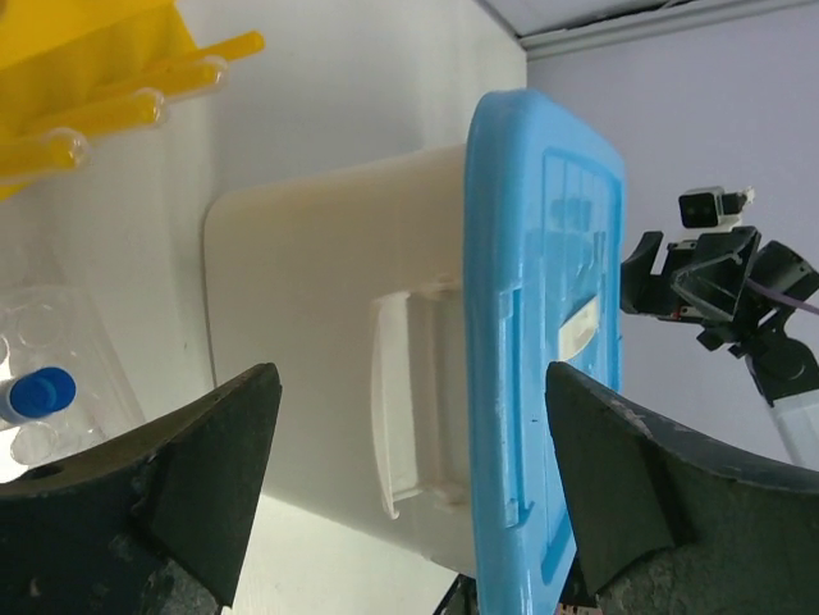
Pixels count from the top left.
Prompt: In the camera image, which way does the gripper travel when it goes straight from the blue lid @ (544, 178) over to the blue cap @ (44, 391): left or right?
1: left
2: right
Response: 1

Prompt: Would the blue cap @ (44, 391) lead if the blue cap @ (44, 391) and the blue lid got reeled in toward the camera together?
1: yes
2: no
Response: 1

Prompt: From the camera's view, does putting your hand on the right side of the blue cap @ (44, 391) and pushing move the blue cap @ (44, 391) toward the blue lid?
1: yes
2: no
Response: 2

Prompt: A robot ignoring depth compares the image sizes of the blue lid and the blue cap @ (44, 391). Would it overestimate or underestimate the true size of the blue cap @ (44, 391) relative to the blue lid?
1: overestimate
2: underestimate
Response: 1

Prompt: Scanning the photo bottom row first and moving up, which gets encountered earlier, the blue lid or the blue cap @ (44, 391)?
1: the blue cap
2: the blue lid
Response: 1

